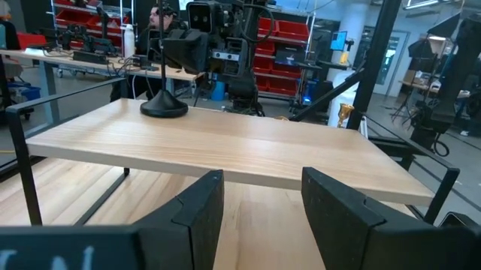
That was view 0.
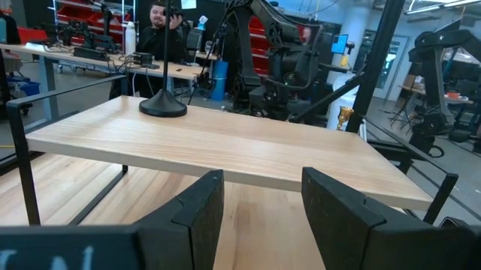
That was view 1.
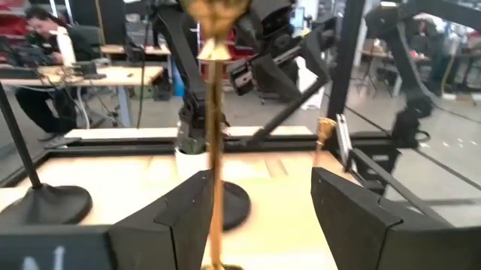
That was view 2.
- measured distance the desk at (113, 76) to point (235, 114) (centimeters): 179.5
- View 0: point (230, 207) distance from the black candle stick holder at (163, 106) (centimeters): 19.9
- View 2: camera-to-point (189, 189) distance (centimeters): 8.1
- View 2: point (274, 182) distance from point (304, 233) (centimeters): 7.6
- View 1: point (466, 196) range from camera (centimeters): 243.2
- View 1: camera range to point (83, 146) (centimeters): 22.8
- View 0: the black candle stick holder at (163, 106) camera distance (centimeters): 34.6
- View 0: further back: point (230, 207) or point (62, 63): point (62, 63)
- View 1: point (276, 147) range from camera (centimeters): 31.0
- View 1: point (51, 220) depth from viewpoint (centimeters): 32.3
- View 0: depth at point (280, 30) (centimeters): 399.2
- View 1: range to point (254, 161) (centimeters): 26.2
